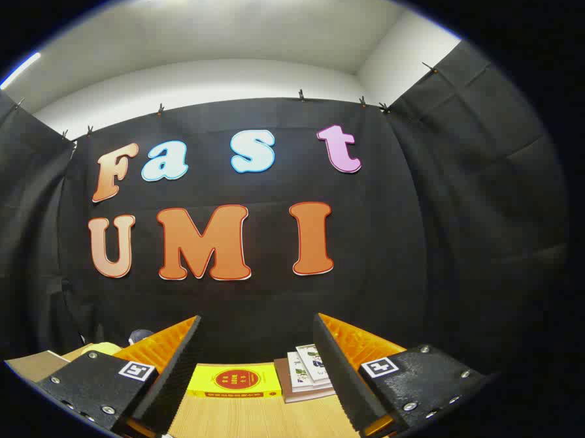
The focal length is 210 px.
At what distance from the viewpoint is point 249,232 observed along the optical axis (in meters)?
0.777

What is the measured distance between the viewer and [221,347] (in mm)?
637

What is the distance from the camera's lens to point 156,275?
0.688m

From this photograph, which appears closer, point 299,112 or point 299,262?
point 299,262

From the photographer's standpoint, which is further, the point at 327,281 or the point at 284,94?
the point at 284,94

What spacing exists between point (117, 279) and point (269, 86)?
1.499 m

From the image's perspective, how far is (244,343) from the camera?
65.7cm

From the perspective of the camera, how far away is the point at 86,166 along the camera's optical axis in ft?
2.490

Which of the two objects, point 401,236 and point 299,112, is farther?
point 299,112

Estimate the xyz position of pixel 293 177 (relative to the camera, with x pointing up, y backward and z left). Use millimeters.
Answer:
(199, -877, -6)

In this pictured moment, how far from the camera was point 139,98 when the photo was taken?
0.971 metres

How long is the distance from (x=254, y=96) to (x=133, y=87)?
1.041 metres

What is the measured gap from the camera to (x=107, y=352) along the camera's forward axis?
33.0 cm

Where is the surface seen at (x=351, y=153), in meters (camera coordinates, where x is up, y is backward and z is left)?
(0.361, -0.974, -0.293)

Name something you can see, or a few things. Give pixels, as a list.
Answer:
- table [256, 425]

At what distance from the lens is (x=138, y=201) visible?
753mm

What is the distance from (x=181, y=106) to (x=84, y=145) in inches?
27.73

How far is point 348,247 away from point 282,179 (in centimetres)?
40.8
